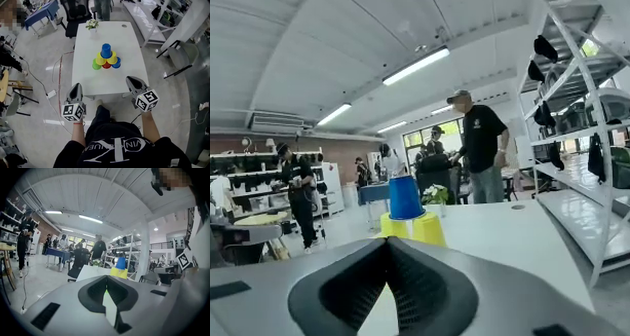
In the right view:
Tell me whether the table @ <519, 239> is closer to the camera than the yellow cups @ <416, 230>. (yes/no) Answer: No.
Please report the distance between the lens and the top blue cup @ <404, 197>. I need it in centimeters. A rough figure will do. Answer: 28 centimeters.
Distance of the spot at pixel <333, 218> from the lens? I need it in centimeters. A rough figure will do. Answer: 347 centimeters.
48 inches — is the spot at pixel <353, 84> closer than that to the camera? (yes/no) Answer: No.
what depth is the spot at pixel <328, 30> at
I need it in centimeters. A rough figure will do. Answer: 134 centimeters.
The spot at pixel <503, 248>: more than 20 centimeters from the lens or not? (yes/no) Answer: Yes.
